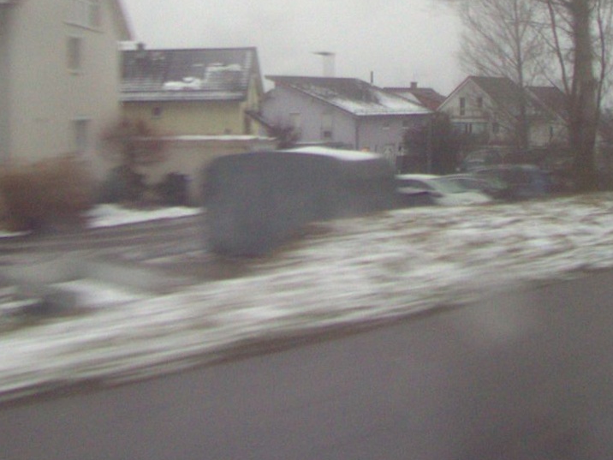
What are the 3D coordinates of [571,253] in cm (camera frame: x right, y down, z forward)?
(316, 26, 1053)

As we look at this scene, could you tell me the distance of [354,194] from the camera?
57.9 ft

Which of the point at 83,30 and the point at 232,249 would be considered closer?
the point at 232,249

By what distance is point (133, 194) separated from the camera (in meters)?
31.8

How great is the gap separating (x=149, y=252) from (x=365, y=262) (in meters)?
11.7

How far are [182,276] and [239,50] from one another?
37.8 meters

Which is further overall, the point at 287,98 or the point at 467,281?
the point at 287,98

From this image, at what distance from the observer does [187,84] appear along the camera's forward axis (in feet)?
165

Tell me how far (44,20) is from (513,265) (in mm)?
21054

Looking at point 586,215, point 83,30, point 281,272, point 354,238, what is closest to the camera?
point 281,272

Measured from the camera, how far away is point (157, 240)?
21563 millimetres

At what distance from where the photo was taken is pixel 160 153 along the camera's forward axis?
105ft

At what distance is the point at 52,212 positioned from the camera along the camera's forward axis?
927 inches

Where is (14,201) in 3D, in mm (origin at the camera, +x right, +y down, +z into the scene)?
(-8198, -749, 23323)

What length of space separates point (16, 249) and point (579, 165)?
47.9ft

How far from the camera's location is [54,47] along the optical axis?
2731 centimetres

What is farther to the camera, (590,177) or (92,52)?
(92,52)

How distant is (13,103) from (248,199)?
30.9 ft

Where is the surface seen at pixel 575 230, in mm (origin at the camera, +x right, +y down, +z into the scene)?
(4066, -8, 13281)

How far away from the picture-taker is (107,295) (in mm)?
12738

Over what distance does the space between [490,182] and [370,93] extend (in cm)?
4961

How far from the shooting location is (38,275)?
528 inches

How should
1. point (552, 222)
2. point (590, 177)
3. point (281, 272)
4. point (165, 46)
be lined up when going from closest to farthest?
point (281, 272)
point (552, 222)
point (590, 177)
point (165, 46)
